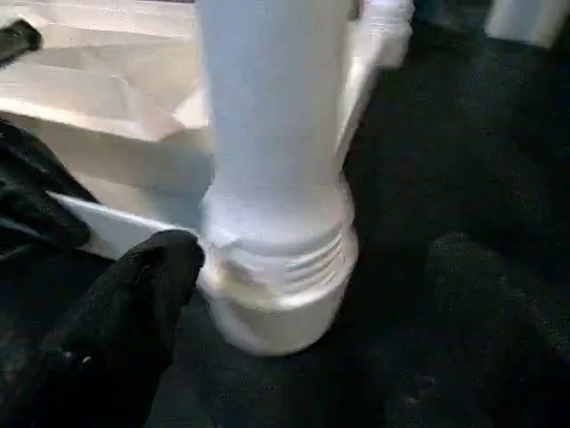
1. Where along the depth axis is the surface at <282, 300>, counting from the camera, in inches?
5.7 inches
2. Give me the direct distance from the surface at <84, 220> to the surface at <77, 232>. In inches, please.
0.3 inches
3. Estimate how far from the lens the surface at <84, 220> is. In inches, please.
7.5 inches
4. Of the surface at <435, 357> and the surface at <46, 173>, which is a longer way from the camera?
The surface at <46, 173>
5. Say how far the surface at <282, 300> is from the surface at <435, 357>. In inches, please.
3.2 inches
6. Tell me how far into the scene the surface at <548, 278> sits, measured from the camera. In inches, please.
7.7 inches
